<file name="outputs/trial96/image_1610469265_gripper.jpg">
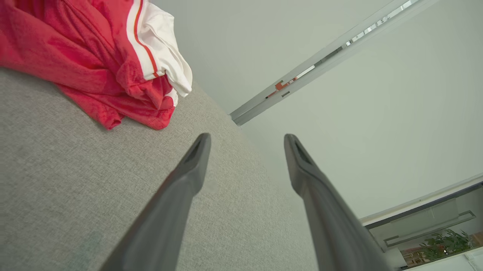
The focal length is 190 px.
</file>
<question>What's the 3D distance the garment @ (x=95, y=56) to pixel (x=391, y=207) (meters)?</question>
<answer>Straight line: 1.446m.</answer>
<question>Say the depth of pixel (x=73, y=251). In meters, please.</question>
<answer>Somewhere near 0.130m.</answer>
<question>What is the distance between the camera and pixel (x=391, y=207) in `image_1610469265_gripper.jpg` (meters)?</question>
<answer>Approximately 1.049m.</answer>
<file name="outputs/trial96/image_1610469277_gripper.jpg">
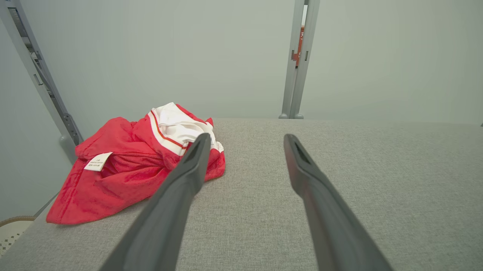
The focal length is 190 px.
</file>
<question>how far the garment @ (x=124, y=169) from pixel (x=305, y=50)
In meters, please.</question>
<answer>The distance is about 0.675m.</answer>
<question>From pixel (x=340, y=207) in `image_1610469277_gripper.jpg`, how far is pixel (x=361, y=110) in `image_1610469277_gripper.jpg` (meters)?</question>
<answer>0.879m</answer>
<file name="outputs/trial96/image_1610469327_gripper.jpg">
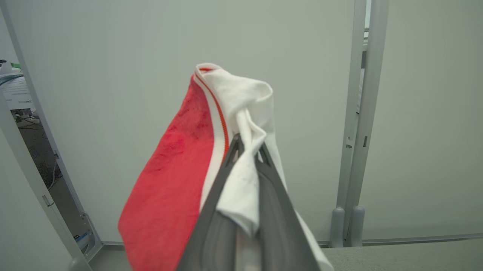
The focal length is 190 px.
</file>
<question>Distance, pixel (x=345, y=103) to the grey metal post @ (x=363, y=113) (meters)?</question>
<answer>Approximately 0.062m.</answer>
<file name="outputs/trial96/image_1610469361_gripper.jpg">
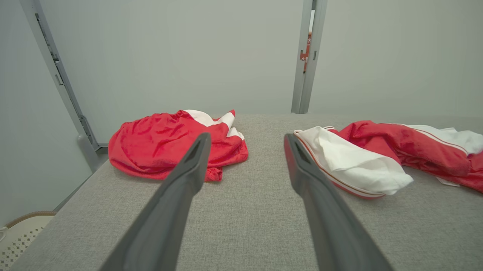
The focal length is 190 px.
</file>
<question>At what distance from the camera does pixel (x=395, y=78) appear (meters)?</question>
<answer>Around 0.736m.</answer>
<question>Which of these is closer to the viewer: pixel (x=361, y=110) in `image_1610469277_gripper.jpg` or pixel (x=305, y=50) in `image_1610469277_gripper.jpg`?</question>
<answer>It looks like pixel (x=305, y=50) in `image_1610469277_gripper.jpg` is nearer.</answer>
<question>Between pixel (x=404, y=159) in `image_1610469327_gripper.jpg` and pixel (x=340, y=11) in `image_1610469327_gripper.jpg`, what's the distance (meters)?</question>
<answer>The distance is about 0.468m.</answer>
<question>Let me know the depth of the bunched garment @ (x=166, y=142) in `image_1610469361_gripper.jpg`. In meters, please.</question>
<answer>Its depth is about 0.335m.</answer>
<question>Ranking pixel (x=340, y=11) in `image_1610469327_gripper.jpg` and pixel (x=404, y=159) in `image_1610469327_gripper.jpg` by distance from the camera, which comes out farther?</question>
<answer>Pixel (x=404, y=159) in `image_1610469327_gripper.jpg`, it's more distant.</answer>
